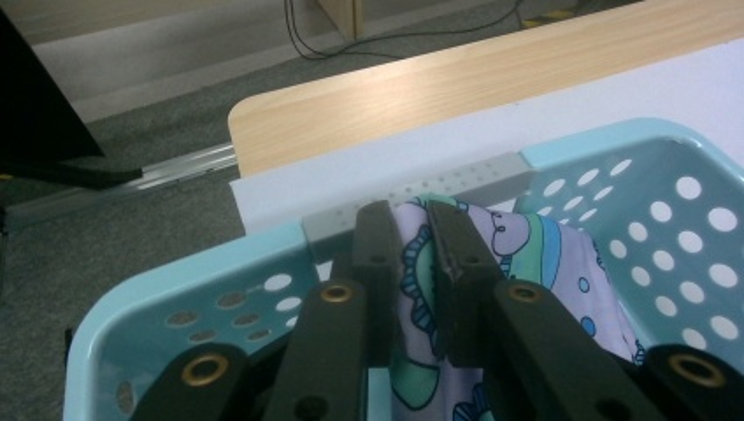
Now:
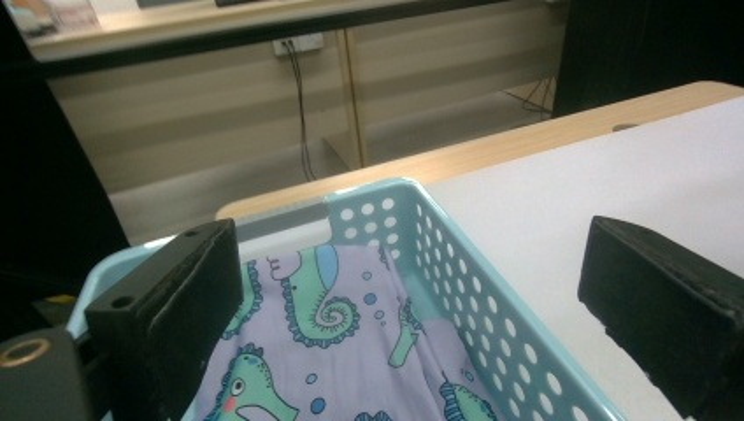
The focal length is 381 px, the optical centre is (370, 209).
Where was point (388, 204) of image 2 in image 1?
[620, 168]
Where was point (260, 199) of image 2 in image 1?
[293, 94]
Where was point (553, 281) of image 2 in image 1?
out of view
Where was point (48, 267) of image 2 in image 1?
out of view
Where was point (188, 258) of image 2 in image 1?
on the gripper
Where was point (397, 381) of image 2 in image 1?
out of view
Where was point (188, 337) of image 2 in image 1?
on the gripper
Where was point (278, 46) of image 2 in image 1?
out of view
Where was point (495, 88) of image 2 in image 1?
out of view
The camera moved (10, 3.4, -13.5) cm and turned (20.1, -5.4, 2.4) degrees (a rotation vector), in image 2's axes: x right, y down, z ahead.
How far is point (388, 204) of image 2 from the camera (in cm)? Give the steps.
Match in image 1: (620, 168)
Lens distortion: small
With the camera's turn undone = (620, 168) rotated by (-20.1, 5.4, -2.4) degrees = (682, 293)
Shift in x = 682 - 388 = 294 px
Pixels from centre = 682 - 370 = 312 px
Depth = (focal length × move right - pixels from centre × move ahead) / shift = (381 × 10 - 312 × (-13.5)) / 294 = (3810 - (-4212)) / 294 = 8022 / 294 = 27.3 cm
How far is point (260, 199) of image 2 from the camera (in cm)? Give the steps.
Match in image 1: (293, 94)
Lens distortion: small
With the camera's turn undone = (293, 94) rotated by (-20.1, 5.4, -2.4) degrees = (331, 234)
Shift in x = 331 - 260 = 71 px
Pixels from centre = 331 - 370 = -39 px
Depth = (focal length × move right - pixels from centre × move ahead) / shift = (381 × 10 - (-39) × (-13.5)) / 71 = (3810 - 526.5) / 71 = 3283.5 / 71 = 46.2 cm
